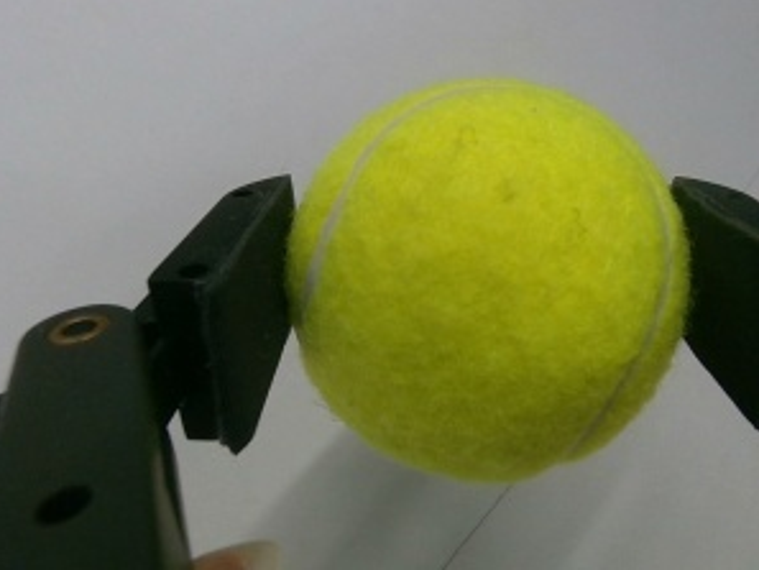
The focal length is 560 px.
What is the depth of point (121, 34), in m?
0.23
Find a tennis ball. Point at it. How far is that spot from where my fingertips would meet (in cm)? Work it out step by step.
Where the fingertips would meet: at (469, 239), depth ≈ 10.8 cm
Tennis ball: at (486, 256), depth ≈ 7.0 cm
Forward = object depth − fingertip depth = 7.0 − 10.8 = -3.8 cm
Right of the fingertips ≈ 0.1 cm
Down from the fingertips ≈ 0.4 cm
Total distance = √(forward² + right² + down²) = √((-3.8)² + 0.1² + 0.4²) = 3.8 cm
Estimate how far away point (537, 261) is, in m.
0.07
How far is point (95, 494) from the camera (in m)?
0.05
